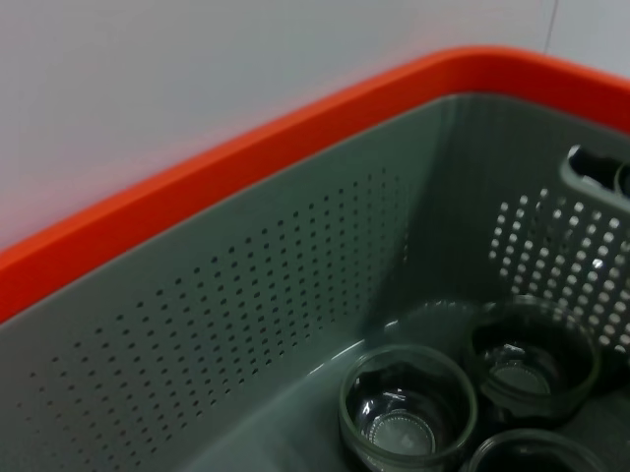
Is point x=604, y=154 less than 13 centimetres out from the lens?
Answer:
no
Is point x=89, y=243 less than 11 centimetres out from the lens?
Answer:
no
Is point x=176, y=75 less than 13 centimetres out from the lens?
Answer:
no
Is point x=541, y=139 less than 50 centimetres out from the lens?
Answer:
yes
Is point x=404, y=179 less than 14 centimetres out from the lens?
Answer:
no
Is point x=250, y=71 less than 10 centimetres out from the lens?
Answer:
no
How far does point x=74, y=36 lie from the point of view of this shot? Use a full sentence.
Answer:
The distance between the lens and point x=74, y=36 is 20 centimetres.
